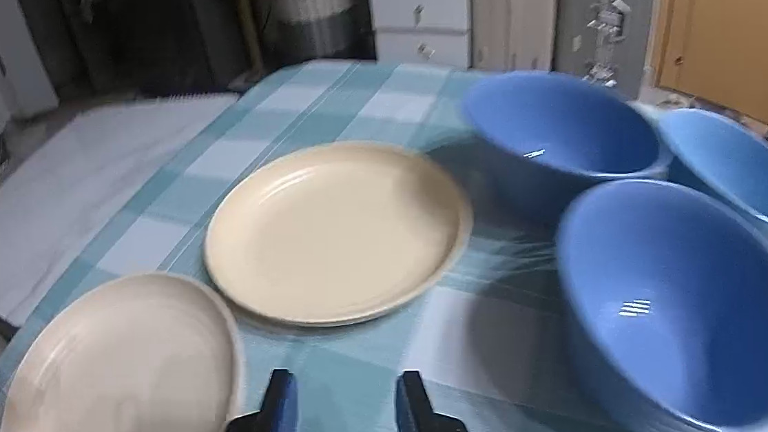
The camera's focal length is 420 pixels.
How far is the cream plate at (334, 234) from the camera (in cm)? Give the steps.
Actual size ≈ 19.7 cm
Opposite edges: (207, 266), (467, 201)
Apparent size = √((467 − 207)² + (266 − 201)²) = 268 px
Depth = focal length × actual size / apparent size = 420 × 19.7 / 268 = 30.9 cm
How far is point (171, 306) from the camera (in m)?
0.29
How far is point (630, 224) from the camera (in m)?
0.22
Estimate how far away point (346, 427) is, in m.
0.23
